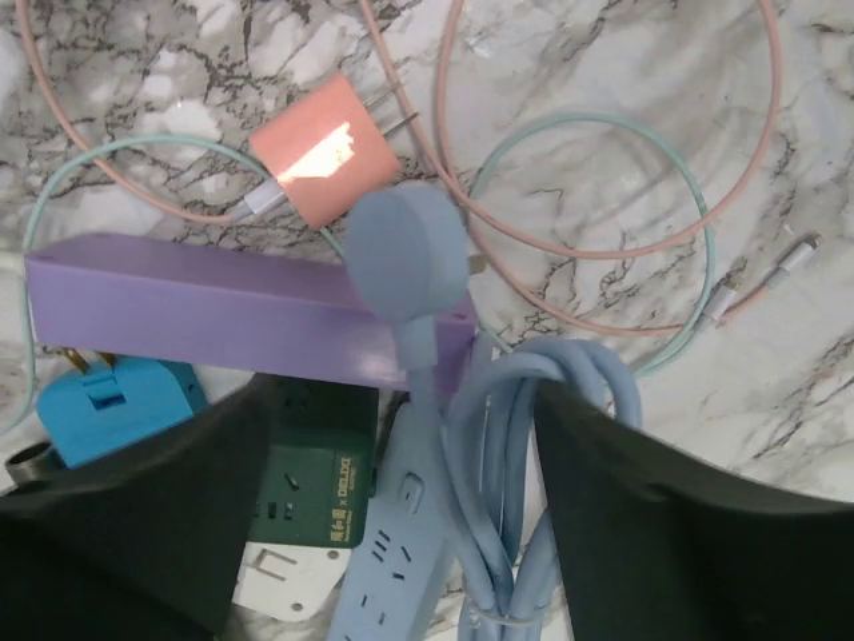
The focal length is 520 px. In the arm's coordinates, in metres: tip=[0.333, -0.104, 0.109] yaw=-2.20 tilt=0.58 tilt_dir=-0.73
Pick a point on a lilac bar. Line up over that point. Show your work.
Lilac bar: pixel (108, 293)
Going straight down, the gripper lands at: (408, 392)
Error right in the picture: about -0.101 m
Error up in the picture: about 0.022 m
Picture right, in the arm's axes = (cos(yaw), sin(yaw)) = (cos(-2.20), sin(-2.20)) = (-0.589, -0.808)
Picture up, in the arm's axes = (-sin(yaw), cos(yaw)) = (0.808, -0.589)
Move = error right * picture right + error up * picture up = -0.101 * (-0.589, -0.808) + 0.022 * (0.808, -0.589) = (0.077, 0.069) m
Goal = tip + move = (0.333, -0.104) + (0.077, 0.069) = (0.410, -0.035) m
Length of the move = sqrt(0.077^2 + 0.069^2) = 0.103 m
Lined up before moving (within 0.02 m)? 0.103 >= 0.02, so no
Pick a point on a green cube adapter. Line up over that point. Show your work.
Green cube adapter: pixel (315, 486)
Going straight down, the gripper lands at: (408, 392)
Error right in the picture: about -0.036 m
Error up in the picture: about -0.054 m
Picture right, in the arm's axes = (cos(yaw), sin(yaw)) = (cos(-2.20), sin(-2.20)) = (-0.589, -0.808)
Picture up, in the arm's axes = (-sin(yaw), cos(yaw)) = (0.808, -0.589)
Move = error right * picture right + error up * picture up = -0.036 * (-0.589, -0.808) + (-0.054) * (0.808, -0.589) = (-0.022, 0.061) m
Goal = tip + move = (0.333, -0.104) + (-0.022, 0.061) = (0.311, -0.043) m
Length of the move = sqrt((-0.022)^2 + 0.061^2) = 0.065 m
Lined up before moving (within 0.02 m)? 0.065 >= 0.02, so no
